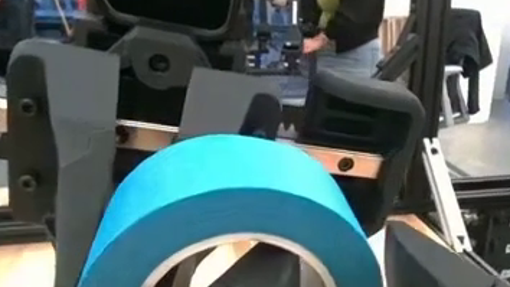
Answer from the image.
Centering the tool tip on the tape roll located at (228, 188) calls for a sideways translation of 23 millimeters left.
